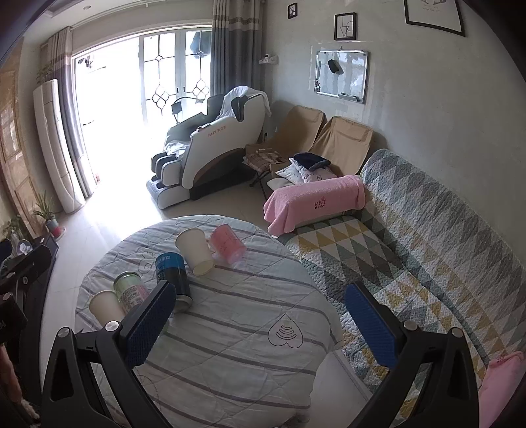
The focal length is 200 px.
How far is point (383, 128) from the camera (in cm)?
109.2
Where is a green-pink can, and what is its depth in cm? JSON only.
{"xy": [129, 291], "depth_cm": 30.7}
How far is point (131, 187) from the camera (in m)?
2.188
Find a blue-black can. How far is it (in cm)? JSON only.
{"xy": [174, 273], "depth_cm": 36.0}
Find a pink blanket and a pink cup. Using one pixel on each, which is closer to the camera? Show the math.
Pink blanket: pixel (315, 202), depth ≈ 103.3 cm
Pink cup: pixel (226, 245), depth ≈ 43.8 cm
Comparison: 43.8 < 103.3
Closer: pink cup
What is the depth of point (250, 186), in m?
2.200
